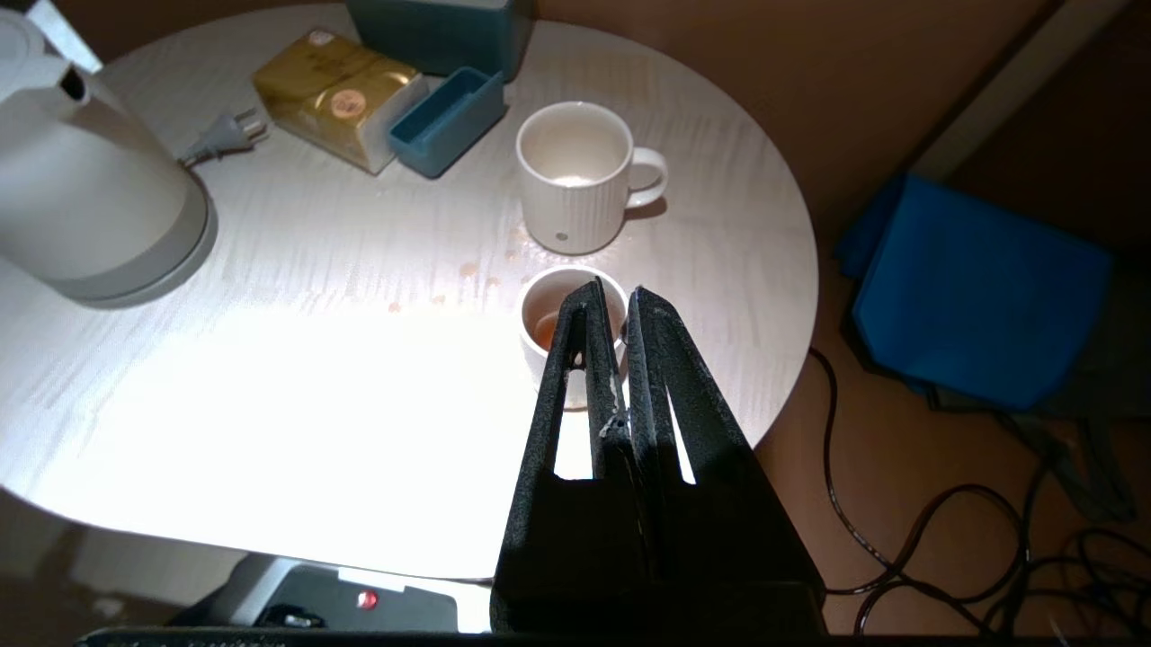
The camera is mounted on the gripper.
Q: To shrink the gap between the kettle near column 105, row 208 and the cup near column 577, row 151, which way in the picture should the kettle near column 105, row 208 be slid, right or left?
[A] left [B] right
A: [B]
Q: Sweeping the cup near column 577, row 151 closer to the kettle near column 105, row 208: fingers go on which side of the cup near column 577, row 151, right or left, in the camera view?
[A] right [B] left
A: [A]
